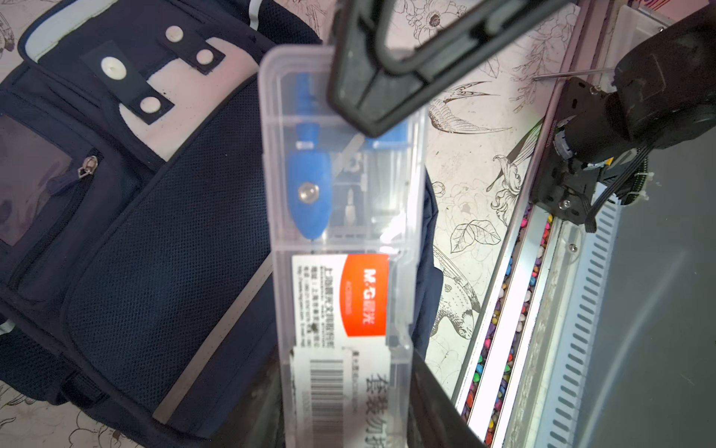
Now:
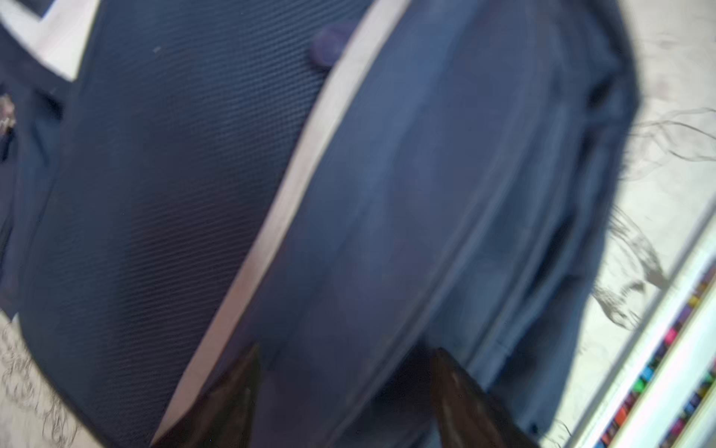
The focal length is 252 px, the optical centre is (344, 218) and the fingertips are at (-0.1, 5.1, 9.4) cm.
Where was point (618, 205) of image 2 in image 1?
[455, 265]
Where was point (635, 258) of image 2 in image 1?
[466, 296]
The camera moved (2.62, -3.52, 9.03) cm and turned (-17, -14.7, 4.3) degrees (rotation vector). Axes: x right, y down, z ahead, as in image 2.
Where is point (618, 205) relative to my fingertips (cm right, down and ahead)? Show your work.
Match in image 1: (455, 265)
Lens distortion: small
Without the rotation = (455, 265) rotated by (17, 14.7, -4.3) degrees = (544, 178)
Parallax in x = 544 - 618 = -74 px
Pixels from centre = 544 - 344 = 200 px
Depth = (focal length · move right - pixels from centre · move ahead) / parallax = (252 · 2.62 - 200 · 9.03) / (-74) = (660.24 - 1806) / (-74) = -1145.76 / (-74) = 15.5 cm
Right of the camera ≈ 17.0 cm
Down from the camera ≈ -0.7 cm
Offset = (right, down, depth) - fingertips = (17.0, -0.7, 15.5) - (-0.1, 5.1, 9.4) = (17.1, -5.8, 6.1) cm
Would the fingertips close on that exact spot? no
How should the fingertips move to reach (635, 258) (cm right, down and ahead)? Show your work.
Match in image 1: (466, 296)
Lens distortion: small
Without the rotation = (466, 296) rotated by (17, 14.7, -4.3) degrees = (555, 212)
Parallax in x = 555 - 635 = -80 px
Pixels from centre = 555 - 344 = 211 px
Depth = (focal length · move right - pixels from centre · move ahead) / parallax = (252 · 2.62 - 211 · 9.03) / (-80) = (660.24 - 1905.33) / (-80) = -1245.09 / (-80) = 15.6 cm
Right of the camera ≈ 18.1 cm
Down from the camera ≈ 2.3 cm
Offset = (right, down, depth) - fingertips = (18.1, 2.3, 15.6) - (-0.1, 5.1, 9.4) = (18.2, -2.8, 6.2) cm
Would the fingertips close on that exact spot? no
